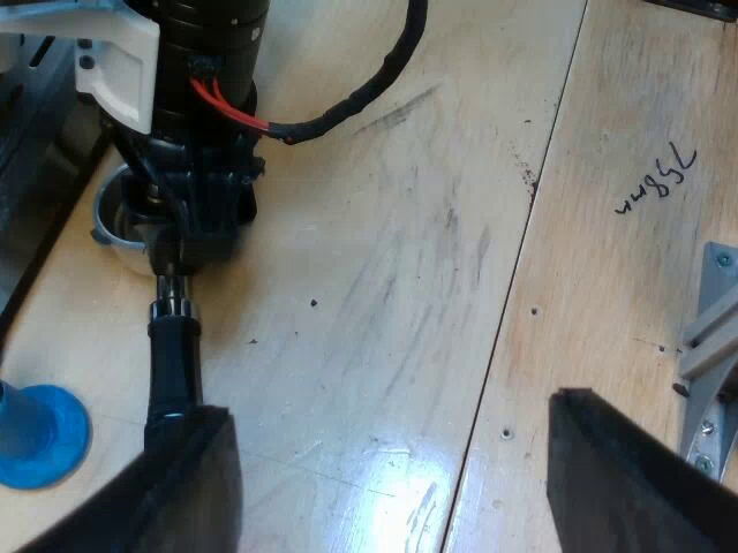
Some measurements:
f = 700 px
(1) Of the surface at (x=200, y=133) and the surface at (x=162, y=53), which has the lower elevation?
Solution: surface at (x=200, y=133)
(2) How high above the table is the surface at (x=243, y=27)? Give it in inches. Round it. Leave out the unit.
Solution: 6
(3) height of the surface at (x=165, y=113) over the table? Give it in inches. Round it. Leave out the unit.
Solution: 5
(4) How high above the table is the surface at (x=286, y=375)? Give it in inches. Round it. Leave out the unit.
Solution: 0
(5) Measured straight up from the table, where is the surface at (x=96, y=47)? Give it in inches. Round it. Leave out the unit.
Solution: 6
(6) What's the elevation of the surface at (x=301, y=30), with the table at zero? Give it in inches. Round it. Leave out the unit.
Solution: 0
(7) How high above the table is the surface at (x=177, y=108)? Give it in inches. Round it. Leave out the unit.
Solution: 5
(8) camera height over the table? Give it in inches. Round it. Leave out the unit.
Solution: 14
